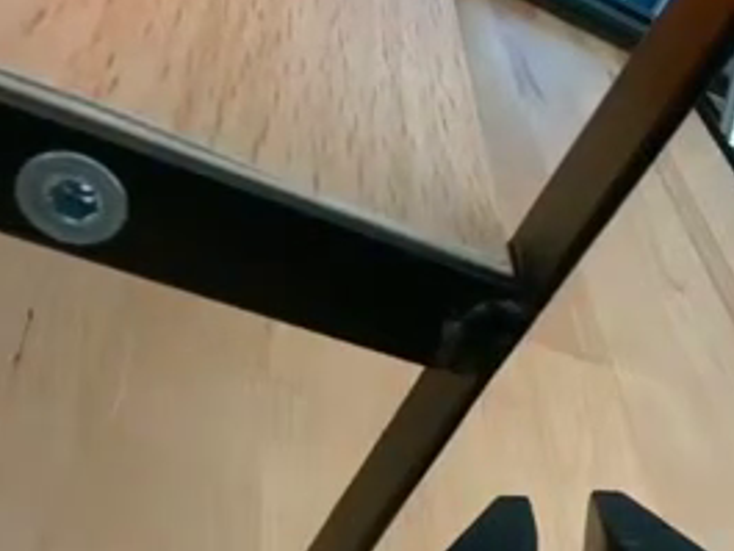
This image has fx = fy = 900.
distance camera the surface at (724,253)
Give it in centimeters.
51.0 centimeters
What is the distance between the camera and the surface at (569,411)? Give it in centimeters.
32.4 centimeters
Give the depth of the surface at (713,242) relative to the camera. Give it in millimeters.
515 millimeters
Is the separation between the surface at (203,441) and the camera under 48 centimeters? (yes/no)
yes
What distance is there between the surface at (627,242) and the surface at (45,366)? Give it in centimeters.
31.1 centimeters
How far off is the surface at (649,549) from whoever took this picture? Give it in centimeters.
8.2 centimeters
